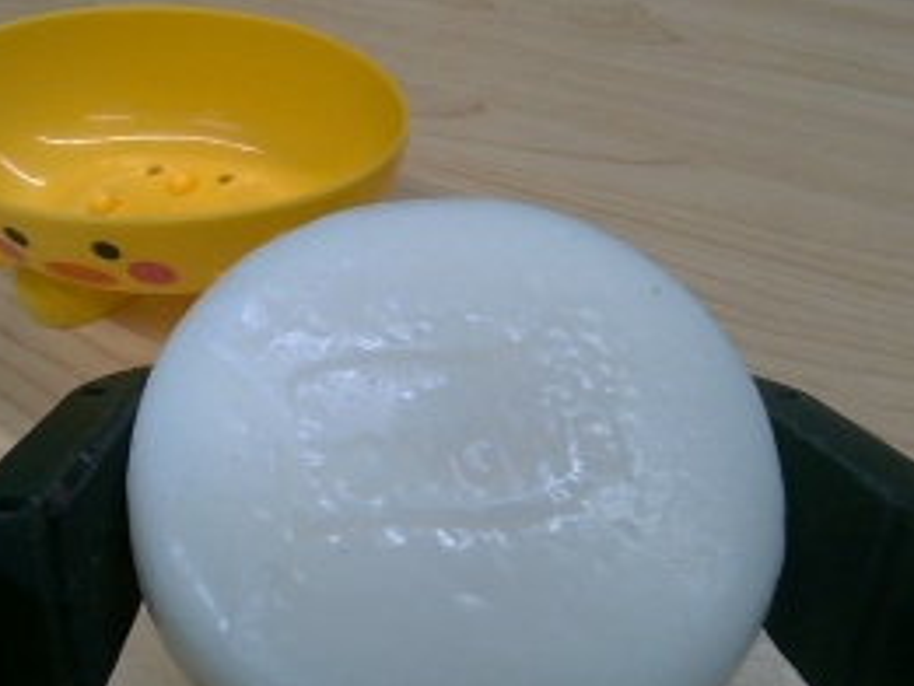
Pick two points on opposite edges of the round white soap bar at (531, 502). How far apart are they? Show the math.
Real size: about 6.3 cm
Edge pixels: (131, 502), (782, 502)
Size in pixels = 782 - 131 = 651 px
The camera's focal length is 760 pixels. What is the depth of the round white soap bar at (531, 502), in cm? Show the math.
Distance = focal length * real size / size in pixels = 760 * 6.3 / 651 = 7.4 cm
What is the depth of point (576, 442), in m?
0.070
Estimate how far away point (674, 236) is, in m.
0.209
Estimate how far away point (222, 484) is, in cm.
7.0
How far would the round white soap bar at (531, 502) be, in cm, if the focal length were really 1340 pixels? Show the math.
Distance = focal length * real size / size in pixels = 1340 * 6.3 / 651 = 13.0 cm
